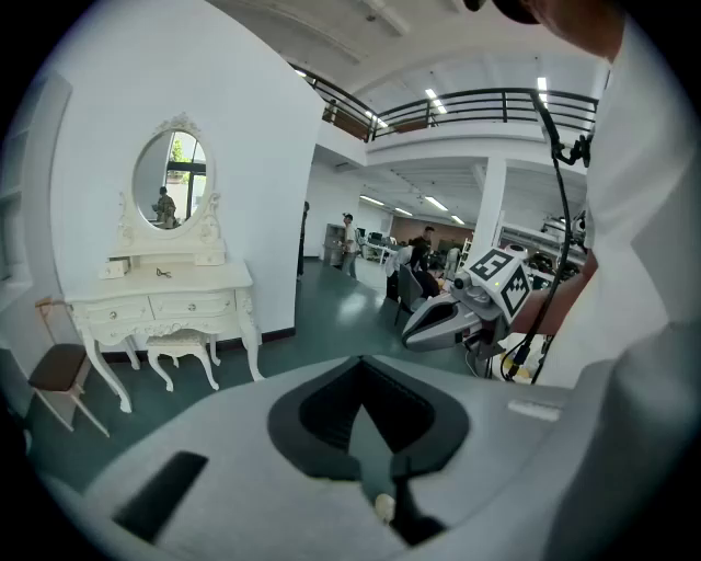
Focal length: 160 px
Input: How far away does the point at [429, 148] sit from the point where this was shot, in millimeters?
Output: roughly 2323 millimeters
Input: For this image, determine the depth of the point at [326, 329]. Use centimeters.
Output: roughly 178.0 centimeters
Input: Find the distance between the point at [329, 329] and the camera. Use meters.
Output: roughly 1.786 meters
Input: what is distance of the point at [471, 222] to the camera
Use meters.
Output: roughly 4.427 meters
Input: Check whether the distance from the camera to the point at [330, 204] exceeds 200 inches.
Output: no
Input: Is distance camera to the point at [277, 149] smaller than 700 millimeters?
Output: no
